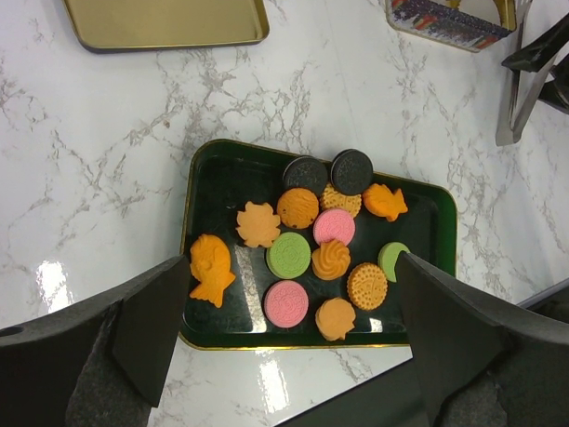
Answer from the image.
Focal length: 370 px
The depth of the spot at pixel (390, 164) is 16.8 in.
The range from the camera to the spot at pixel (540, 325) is 2.9 in.
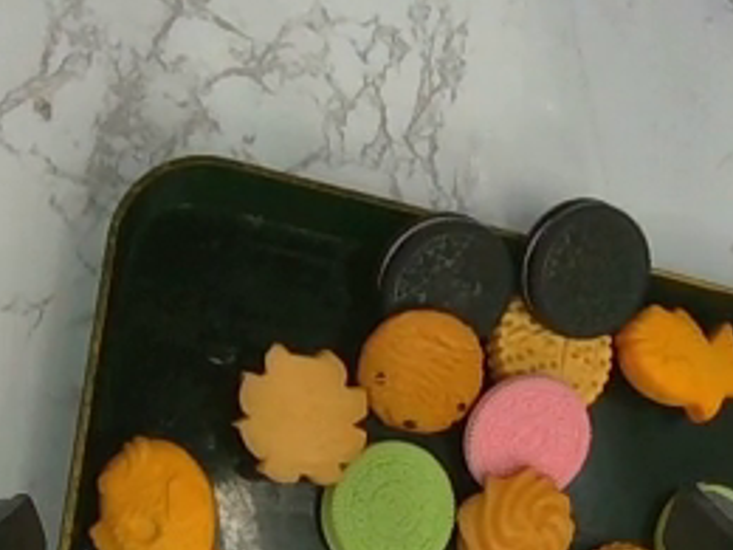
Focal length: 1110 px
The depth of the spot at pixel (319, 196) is 13.7 in.
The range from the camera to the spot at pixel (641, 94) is 17.2 in.
